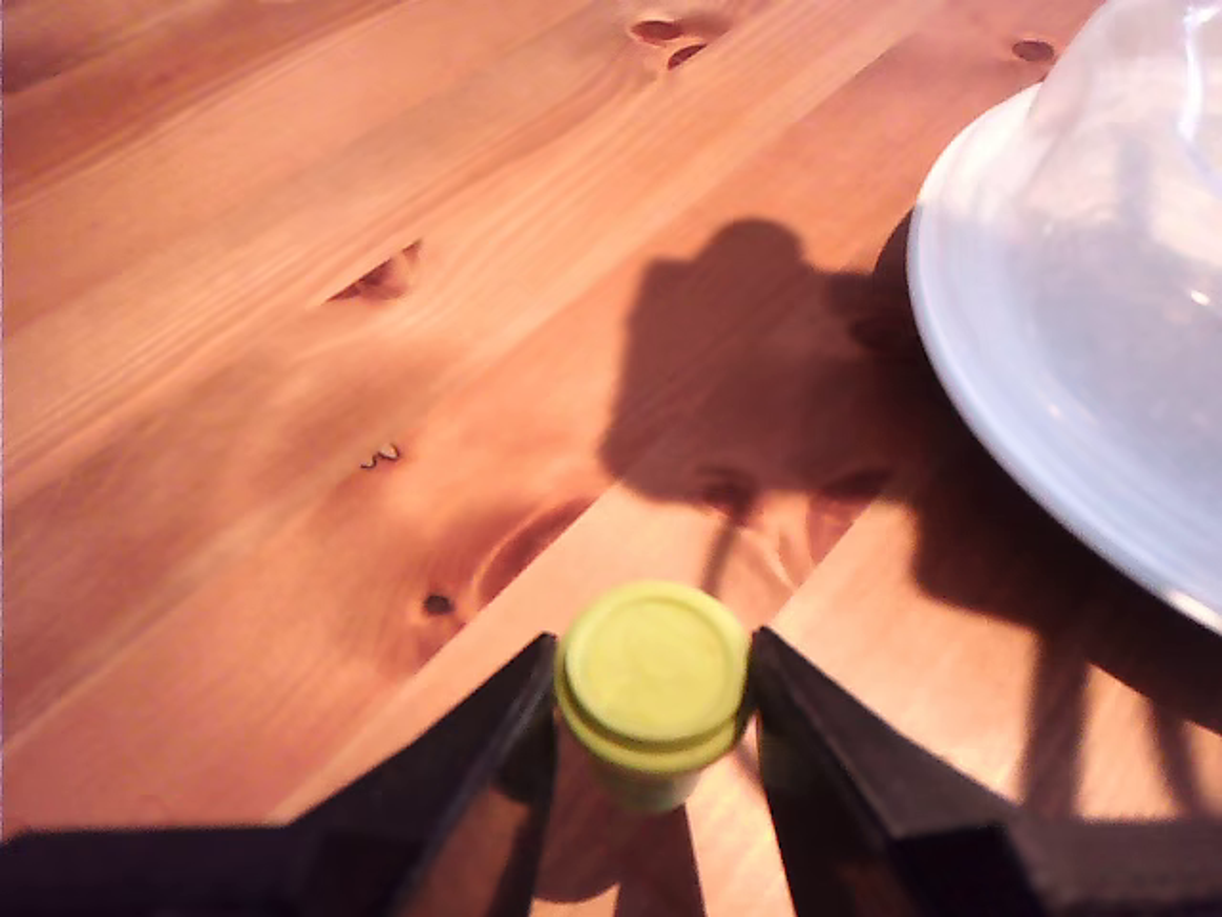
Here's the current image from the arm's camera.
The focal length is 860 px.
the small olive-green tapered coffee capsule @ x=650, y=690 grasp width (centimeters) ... 2.8
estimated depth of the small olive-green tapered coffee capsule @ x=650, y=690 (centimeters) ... 12.0
